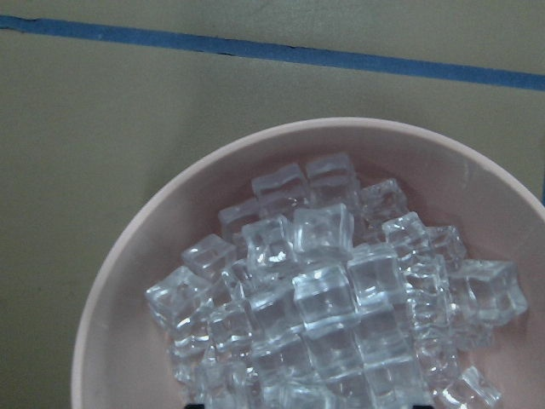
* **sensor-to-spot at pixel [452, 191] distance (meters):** 0.17
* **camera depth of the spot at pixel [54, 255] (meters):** 0.24
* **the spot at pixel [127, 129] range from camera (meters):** 0.24
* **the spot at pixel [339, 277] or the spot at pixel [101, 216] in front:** spot at pixel [339, 277]
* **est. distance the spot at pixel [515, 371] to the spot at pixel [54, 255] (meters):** 0.26
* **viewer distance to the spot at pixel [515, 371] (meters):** 0.18
